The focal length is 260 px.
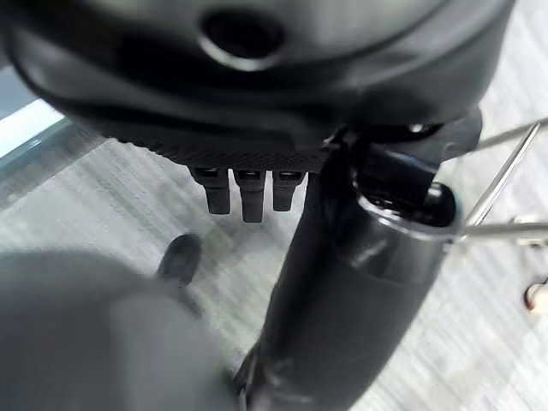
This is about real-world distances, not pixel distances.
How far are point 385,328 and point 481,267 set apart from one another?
96.8cm

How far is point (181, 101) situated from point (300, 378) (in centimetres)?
8.6

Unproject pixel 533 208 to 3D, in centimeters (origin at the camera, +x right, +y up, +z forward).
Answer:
(88.7, 2.9, 92.9)

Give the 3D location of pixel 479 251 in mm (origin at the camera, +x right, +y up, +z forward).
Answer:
(610, -110, 826)

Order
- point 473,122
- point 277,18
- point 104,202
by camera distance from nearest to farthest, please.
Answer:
point 277,18, point 473,122, point 104,202

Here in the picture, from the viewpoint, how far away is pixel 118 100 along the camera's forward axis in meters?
0.05

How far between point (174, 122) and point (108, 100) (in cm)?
1.2

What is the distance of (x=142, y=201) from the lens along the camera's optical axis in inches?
22.31

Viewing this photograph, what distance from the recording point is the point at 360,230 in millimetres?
61

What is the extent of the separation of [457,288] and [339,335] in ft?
2.93

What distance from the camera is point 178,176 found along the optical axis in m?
0.59

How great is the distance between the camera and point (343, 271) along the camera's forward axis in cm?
6.5

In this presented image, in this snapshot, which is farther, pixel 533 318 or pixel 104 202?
pixel 533 318

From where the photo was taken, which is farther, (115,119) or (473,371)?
(473,371)

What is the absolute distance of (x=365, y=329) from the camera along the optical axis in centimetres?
7.0

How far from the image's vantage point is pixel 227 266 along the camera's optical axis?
0.61 metres

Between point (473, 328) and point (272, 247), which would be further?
point (473, 328)

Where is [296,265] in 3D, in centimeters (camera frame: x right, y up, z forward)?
(0.3, -1.4, 7.5)

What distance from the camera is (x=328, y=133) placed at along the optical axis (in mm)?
61

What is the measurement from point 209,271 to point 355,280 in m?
0.57

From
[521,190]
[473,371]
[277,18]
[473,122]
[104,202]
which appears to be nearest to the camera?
[277,18]

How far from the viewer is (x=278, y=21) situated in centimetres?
4.1

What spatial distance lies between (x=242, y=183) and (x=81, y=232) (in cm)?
57.0
